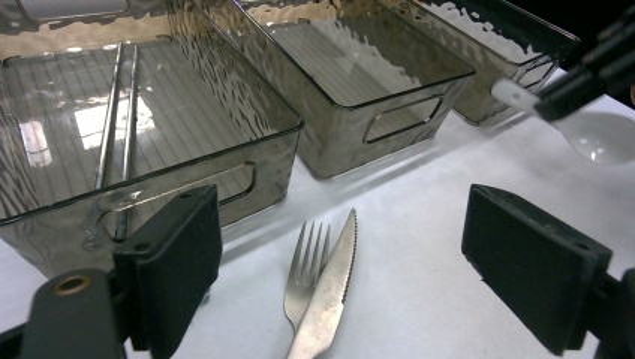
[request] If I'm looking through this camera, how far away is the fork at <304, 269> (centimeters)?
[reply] 21.3 centimeters.
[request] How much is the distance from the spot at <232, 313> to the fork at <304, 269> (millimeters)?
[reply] 51 millimeters.
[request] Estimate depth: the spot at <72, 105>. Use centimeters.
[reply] 27.0 centimeters.
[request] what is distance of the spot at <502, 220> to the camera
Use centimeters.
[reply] 8.0 centimeters.
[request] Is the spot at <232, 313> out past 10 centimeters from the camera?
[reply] Yes.
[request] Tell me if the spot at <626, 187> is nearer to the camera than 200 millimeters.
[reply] No.
